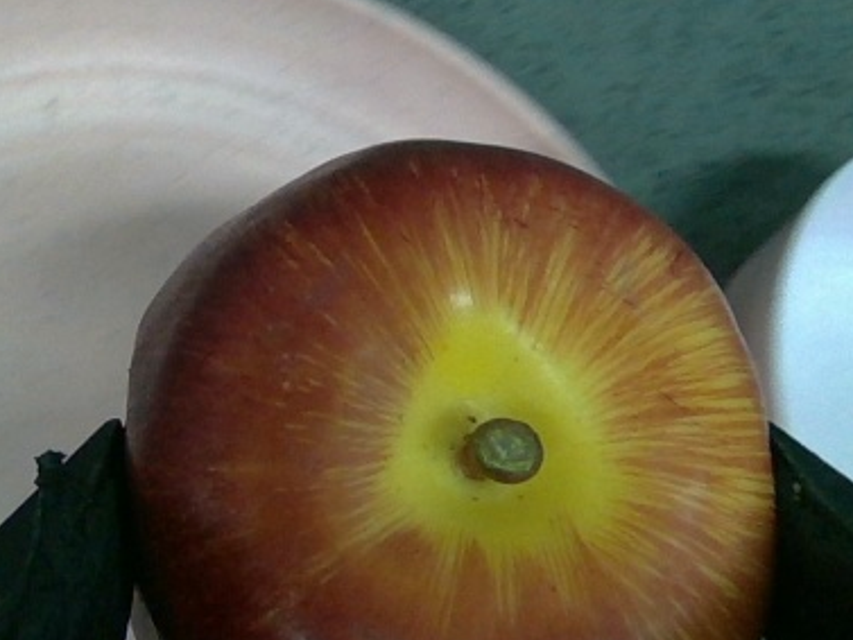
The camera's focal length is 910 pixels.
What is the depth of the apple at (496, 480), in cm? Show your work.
Actual span: about 6.2 cm
Edges: (130, 480), (770, 480)
Apparent span = 770 - 130 = 640 px
Distance from the camera = focal length * actual span / apparent span = 910 * 6.2 / 640 = 8.8 cm
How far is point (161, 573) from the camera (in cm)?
8.4
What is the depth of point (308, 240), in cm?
8.9
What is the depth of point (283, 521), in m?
0.080
